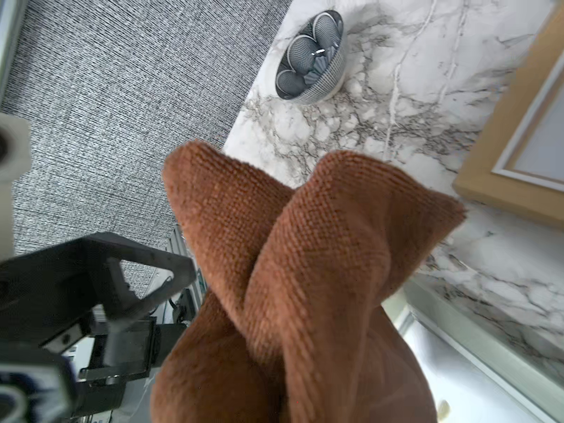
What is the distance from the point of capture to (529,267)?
0.160 m

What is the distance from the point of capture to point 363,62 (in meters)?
0.311

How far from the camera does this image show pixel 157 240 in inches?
26.26

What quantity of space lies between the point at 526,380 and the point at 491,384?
0.71 inches

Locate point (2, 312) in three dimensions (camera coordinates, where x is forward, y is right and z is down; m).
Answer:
(0.117, -0.138, 0.047)

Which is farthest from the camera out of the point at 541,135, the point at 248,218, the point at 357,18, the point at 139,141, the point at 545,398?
the point at 139,141

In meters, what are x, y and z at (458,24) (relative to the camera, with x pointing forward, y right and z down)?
(0.231, 0.176, -0.174)

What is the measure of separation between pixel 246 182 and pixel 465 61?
0.883 feet

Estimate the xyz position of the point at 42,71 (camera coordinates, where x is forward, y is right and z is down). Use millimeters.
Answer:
(415, -427, -234)

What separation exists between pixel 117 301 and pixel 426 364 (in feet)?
0.743

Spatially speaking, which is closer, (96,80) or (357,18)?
(357,18)

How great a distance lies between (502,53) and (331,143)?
0.575 ft

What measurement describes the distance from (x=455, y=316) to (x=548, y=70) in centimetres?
17.7

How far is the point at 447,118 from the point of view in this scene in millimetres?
219

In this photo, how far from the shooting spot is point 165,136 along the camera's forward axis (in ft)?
1.831

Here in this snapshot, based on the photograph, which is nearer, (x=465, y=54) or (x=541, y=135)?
(x=541, y=135)

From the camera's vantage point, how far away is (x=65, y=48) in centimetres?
41.5

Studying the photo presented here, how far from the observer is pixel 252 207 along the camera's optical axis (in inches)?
2.45

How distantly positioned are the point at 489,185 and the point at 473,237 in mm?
39

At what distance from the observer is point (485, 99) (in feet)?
0.661

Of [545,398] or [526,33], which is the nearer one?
[545,398]

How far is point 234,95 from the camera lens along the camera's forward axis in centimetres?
58.5

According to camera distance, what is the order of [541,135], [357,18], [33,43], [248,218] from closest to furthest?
[248,218], [541,135], [357,18], [33,43]
